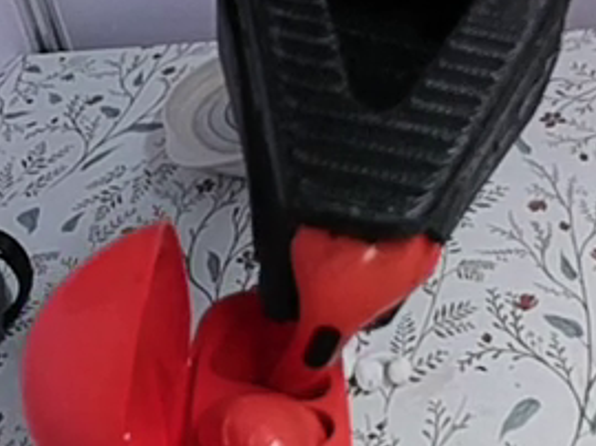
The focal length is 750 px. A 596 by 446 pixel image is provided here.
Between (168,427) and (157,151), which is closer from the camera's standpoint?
(168,427)

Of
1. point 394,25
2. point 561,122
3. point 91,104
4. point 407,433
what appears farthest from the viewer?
point 91,104

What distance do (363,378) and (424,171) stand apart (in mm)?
290

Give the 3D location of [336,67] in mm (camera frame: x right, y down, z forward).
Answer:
(5, -18, 88)

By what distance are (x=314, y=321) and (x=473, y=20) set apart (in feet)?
0.14

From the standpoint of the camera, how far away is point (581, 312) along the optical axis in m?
0.37

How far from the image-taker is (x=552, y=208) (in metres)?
0.44

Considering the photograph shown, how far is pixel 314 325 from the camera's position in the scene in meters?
0.09

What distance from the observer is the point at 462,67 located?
88 millimetres

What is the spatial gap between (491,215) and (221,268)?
16.5cm

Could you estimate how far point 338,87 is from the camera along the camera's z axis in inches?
3.41

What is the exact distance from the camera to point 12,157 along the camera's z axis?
606 millimetres

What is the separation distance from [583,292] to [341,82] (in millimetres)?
336

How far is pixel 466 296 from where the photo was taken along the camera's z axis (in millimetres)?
400

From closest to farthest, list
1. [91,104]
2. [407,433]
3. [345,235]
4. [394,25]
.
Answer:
[345,235]
[394,25]
[407,433]
[91,104]

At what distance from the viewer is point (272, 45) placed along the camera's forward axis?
0.09m

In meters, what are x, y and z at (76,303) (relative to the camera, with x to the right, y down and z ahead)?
(-0.026, 0.010, 0.087)

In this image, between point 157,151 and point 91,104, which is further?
point 91,104

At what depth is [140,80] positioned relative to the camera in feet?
2.21

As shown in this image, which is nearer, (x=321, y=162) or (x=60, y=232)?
(x=321, y=162)

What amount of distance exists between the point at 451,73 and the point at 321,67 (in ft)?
0.05

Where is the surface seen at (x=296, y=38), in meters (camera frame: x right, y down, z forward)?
(0.000, -0.022, 0.090)

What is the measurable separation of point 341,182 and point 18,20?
800 millimetres
